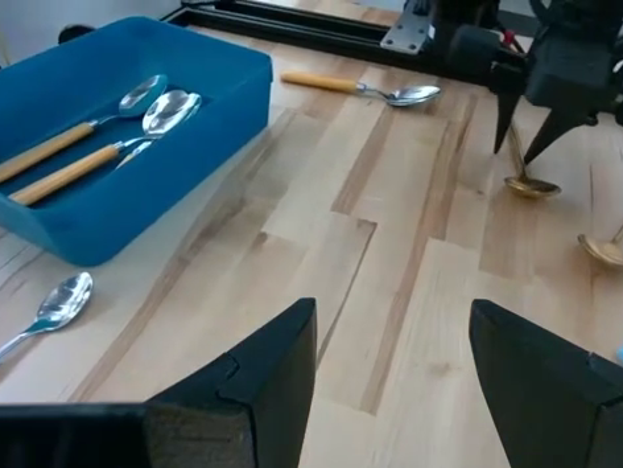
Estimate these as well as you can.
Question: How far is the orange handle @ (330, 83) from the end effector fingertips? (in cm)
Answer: 44.1 cm

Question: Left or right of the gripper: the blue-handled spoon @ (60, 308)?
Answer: left

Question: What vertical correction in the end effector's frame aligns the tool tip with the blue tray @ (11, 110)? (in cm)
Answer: 3.7 cm up

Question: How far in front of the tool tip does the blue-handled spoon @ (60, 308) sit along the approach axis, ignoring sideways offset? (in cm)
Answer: 15.1 cm

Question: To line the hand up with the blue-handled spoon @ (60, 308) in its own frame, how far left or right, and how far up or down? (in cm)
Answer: 20.7 cm to the left, 8.2 cm down

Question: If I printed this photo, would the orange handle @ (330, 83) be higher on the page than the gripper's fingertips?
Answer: yes

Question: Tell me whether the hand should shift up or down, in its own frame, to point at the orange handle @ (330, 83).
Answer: up

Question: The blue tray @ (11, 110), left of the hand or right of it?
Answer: left

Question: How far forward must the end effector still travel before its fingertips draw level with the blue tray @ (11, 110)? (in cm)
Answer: 29.6 cm

